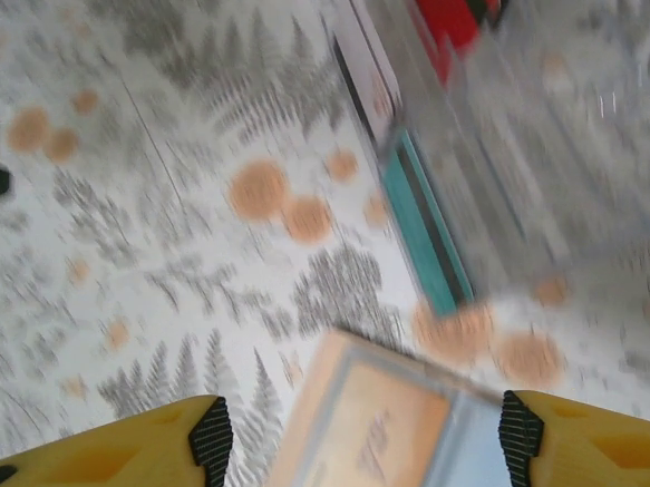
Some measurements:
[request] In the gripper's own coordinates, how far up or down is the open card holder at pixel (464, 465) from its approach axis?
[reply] The up/down move of the end effector in its own frame that lines it up with the open card holder at pixel (464, 465) is 0.110m down.
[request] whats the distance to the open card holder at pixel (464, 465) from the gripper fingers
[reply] Around 0.142m to the open card holder at pixel (464, 465).
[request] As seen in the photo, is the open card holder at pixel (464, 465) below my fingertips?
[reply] Yes.
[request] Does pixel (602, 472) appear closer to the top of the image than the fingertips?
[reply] No.
